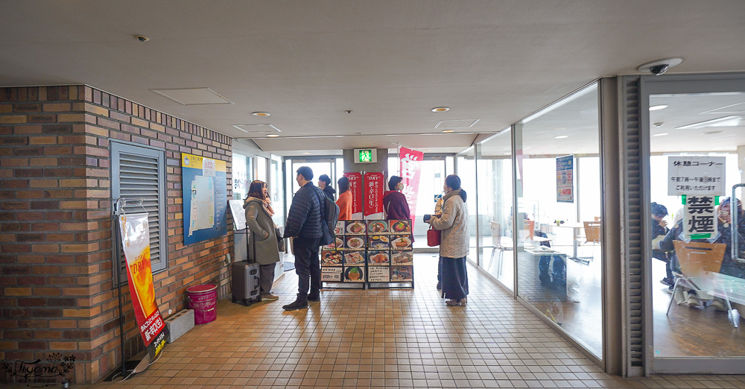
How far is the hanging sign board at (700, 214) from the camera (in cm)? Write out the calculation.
Opposite edges: (700, 195), (700, 239)
True size ~ 35.0 cm
Apparent size = 239 - 195 = 44 px
Focal length ~ 360 px
Distance = focal length * true size / apparent size = 360 * 35.0 / 44 = 286.4 cm
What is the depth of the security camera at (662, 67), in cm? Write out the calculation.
Opposite edges: (637, 69), (683, 60)
True size ~ 33.6 cm
Apparent size = sqrt((683 - 637)**2 + (69 - 60)**2) = 47 px
Distance = focal length * true size / apparent size = 360 * 33.6 / 47 = 257.4 cm
